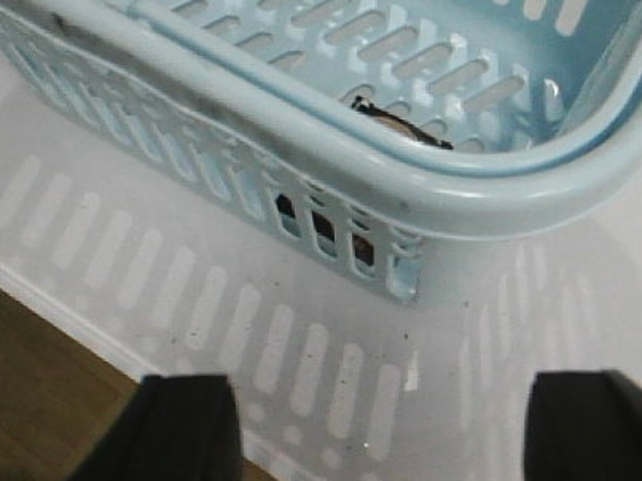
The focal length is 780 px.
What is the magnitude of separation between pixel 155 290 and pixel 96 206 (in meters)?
0.06

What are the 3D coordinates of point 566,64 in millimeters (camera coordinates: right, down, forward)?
(131, -94, 410)

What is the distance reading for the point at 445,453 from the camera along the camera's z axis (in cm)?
35.1

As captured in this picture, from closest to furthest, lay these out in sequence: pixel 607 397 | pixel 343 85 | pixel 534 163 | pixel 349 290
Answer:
pixel 607 397 < pixel 534 163 < pixel 349 290 < pixel 343 85

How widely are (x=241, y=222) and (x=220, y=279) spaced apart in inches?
1.25

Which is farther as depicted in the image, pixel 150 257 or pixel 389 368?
pixel 150 257

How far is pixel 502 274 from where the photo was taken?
382 mm

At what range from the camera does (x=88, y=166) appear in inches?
16.26

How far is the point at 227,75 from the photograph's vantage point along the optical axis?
20.3 cm

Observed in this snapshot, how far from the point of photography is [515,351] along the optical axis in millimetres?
367

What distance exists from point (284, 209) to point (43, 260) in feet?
0.42

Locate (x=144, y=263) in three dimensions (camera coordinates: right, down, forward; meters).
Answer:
(-0.086, 0.011, 0.391)

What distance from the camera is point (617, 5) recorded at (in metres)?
0.36

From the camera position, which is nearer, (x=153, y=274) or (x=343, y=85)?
(x=153, y=274)

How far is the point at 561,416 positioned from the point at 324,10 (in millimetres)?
376

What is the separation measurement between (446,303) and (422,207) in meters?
0.18

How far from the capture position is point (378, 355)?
36.9 cm

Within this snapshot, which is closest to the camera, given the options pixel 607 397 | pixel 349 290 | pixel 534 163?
pixel 607 397

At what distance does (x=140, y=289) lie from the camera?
1.266ft

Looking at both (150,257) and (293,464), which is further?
(150,257)

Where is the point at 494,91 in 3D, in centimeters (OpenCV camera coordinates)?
(9.3, -8.0, 41.6)

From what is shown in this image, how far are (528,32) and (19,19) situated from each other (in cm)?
27.3

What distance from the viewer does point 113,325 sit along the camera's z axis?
0.38 meters
